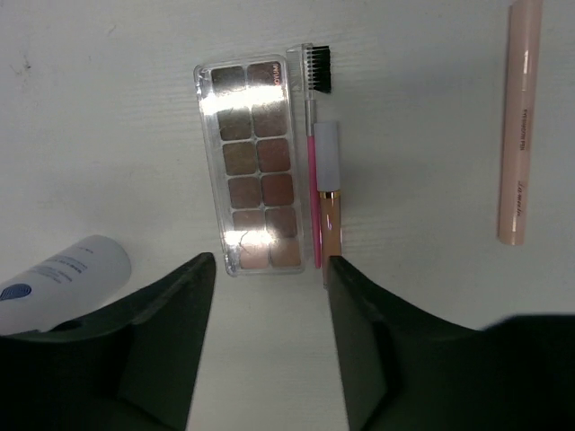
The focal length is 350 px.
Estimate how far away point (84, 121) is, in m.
0.22
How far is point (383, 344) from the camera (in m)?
0.07
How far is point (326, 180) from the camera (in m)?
0.21
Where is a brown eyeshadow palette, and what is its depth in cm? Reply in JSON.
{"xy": [244, 93], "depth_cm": 20.0}
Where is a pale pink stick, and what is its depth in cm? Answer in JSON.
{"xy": [314, 197], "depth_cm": 21.5}
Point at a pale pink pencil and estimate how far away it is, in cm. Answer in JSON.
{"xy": [522, 62], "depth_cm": 18.1}
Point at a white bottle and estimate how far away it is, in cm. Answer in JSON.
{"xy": [70, 285], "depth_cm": 19.3}
